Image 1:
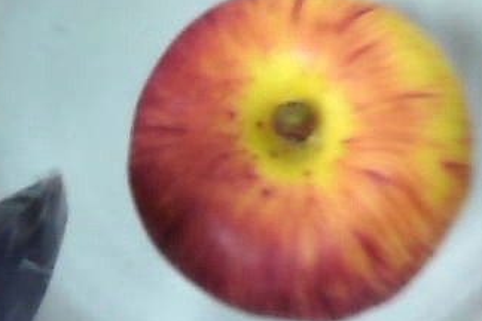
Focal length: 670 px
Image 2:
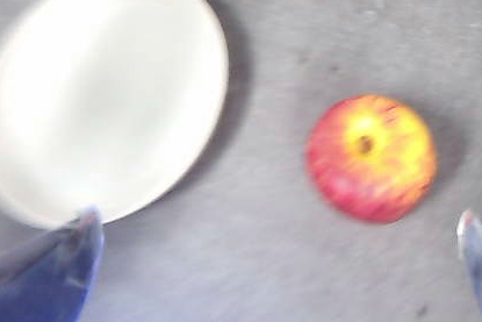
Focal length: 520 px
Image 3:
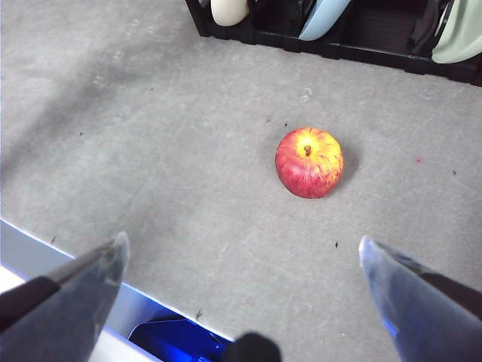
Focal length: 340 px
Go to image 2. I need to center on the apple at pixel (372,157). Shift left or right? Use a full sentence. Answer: To center on the apple at pixel (372,157), the arm must translate right.
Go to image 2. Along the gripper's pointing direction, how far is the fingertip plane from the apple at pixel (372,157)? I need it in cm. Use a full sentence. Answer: The along-axis distance from the fingertips to the apple at pixel (372,157) works out to 13.6 centimetres.
